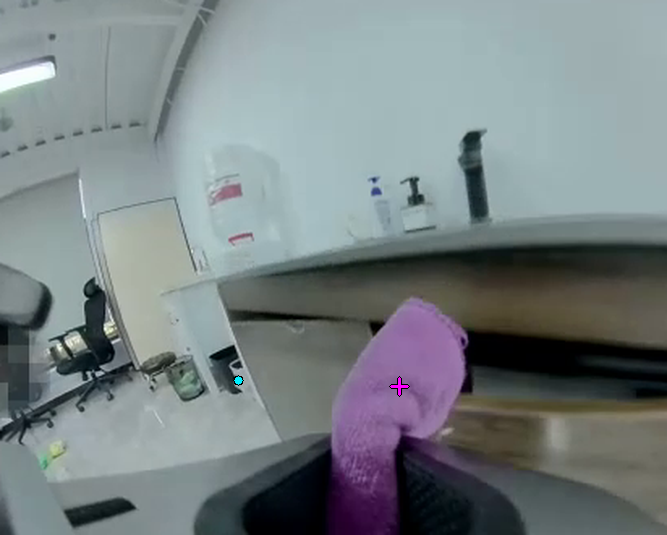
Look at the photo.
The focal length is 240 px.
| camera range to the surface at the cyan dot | 5 feet |
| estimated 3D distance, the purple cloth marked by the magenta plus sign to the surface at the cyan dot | 5 feet |
